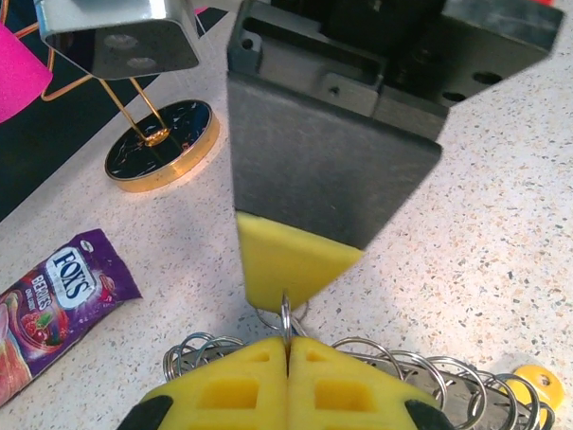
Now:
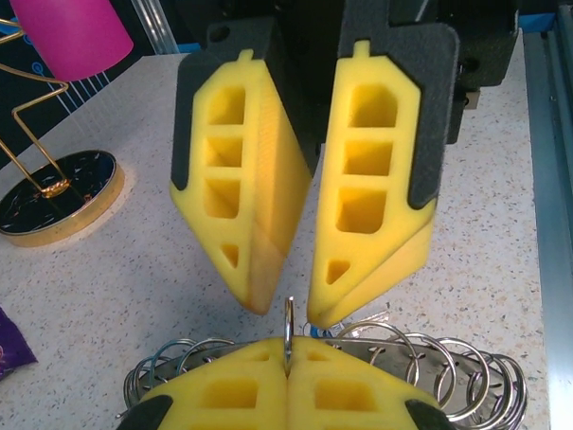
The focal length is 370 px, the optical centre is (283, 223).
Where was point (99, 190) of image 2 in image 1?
[196, 139]
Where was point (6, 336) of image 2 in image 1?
[116, 272]
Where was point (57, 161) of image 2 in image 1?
[158, 111]
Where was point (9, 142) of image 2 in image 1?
[119, 93]
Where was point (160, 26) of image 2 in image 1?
out of view
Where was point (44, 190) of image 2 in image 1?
[146, 139]
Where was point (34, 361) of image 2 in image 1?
[139, 297]
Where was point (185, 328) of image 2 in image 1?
hidden
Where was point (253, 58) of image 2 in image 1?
moved
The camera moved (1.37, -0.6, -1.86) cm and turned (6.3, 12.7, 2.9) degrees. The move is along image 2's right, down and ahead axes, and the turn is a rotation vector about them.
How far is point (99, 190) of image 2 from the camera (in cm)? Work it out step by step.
In image 1: (196, 139)
Lens distortion: small
Without the rotation = (196, 139) rotated by (-6.3, -12.7, -2.9) degrees = (102, 183)
Disparity in y = 183 − 190 = -7 px, too small to triangulate
Estimated depth ≈ 42.2 cm
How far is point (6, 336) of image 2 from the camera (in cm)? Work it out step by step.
In image 1: (116, 272)
Lens distortion: small
Without the rotation = (116, 272) rotated by (-6.3, -12.7, -2.9) degrees = (3, 337)
Disparity in x = 3 − 6 = -3 px, too small to triangulate
Estimated depth ≈ 31.5 cm
